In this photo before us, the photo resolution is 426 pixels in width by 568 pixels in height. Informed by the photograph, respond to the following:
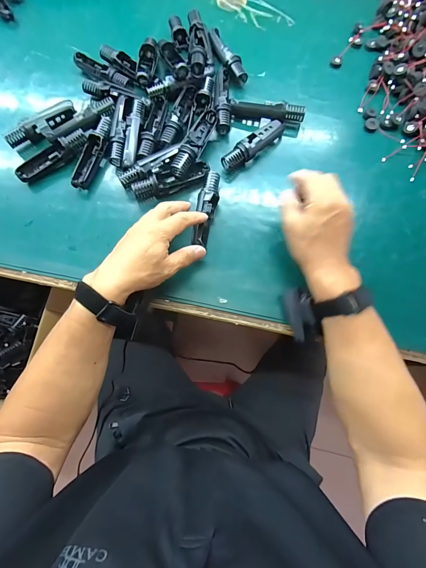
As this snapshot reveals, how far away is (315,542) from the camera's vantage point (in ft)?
0.833

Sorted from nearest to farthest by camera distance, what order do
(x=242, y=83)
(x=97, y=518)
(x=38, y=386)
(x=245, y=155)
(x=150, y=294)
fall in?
(x=97, y=518)
(x=38, y=386)
(x=150, y=294)
(x=245, y=155)
(x=242, y=83)

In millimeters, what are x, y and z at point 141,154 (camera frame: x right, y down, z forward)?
(-111, -200, 449)

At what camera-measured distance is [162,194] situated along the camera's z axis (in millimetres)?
460

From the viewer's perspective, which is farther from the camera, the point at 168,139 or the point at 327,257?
the point at 168,139

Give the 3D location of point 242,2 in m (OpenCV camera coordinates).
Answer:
(0.056, -0.545, 0.559)

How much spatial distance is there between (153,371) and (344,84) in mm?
633

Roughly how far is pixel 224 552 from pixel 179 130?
0.522m

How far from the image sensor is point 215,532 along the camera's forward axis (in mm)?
251

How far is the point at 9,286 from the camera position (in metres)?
0.647

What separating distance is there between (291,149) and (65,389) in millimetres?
475

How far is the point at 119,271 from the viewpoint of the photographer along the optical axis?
1.099 ft

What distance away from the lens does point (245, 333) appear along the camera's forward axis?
3.816 feet

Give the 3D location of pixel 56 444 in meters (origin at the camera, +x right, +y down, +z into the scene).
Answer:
(-0.176, 0.180, 0.329)

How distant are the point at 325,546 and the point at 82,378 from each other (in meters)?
0.286

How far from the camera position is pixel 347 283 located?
1.116ft

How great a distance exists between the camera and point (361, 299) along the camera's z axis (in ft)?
1.087

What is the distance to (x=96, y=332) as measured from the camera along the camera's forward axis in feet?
1.103

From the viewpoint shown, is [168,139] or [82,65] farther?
[82,65]

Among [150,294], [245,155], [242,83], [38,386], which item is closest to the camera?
[38,386]

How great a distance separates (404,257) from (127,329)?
1.323 feet

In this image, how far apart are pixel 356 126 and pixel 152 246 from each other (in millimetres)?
405

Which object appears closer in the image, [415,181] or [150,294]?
[150,294]
